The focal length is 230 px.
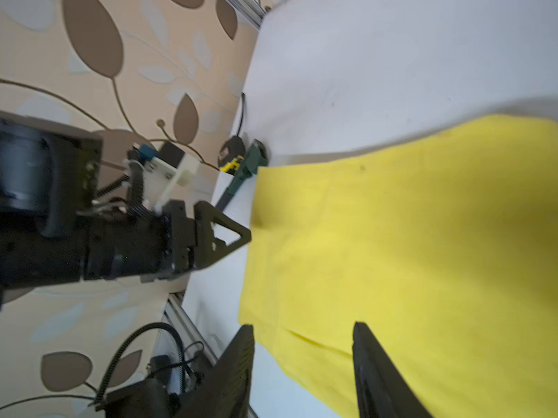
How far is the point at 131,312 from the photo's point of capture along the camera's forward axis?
58.3 cm

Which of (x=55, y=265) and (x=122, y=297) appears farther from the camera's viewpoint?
(x=122, y=297)

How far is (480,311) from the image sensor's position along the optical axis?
0.172 meters

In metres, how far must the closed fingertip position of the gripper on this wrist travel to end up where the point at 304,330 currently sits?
0.211

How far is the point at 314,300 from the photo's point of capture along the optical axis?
0.928ft

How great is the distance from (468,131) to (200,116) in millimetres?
587

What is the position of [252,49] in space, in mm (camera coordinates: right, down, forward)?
(-71, -418, 664)

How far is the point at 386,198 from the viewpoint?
0.801ft

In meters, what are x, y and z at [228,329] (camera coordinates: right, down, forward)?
(-0.084, 0.194, 0.416)

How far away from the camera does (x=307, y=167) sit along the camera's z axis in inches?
13.57

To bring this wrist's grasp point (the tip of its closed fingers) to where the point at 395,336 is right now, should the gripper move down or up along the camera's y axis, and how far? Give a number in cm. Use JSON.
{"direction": "down", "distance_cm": 6.2}

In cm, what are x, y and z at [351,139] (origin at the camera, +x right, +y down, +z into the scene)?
(9.9, -8.7, 30.9)

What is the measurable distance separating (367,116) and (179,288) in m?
0.597

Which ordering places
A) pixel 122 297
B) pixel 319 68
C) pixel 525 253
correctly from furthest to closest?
pixel 122 297, pixel 319 68, pixel 525 253

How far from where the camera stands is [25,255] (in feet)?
0.625

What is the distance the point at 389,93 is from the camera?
11.03 inches

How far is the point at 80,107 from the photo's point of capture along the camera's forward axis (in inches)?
19.12

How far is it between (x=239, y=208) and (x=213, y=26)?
0.451 meters

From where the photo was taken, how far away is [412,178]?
229 mm

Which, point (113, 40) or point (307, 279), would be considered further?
point (113, 40)

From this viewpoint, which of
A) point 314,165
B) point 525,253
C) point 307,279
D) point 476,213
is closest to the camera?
point 525,253

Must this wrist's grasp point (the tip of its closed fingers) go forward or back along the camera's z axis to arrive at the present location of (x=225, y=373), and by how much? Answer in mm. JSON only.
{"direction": "back", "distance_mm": 24}

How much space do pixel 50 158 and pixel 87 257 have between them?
82 millimetres

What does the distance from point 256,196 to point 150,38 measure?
0.421 meters

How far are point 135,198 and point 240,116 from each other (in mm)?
402

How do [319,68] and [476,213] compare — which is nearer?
[476,213]

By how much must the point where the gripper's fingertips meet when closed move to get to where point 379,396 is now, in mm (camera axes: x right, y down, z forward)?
(20, 0, -30)
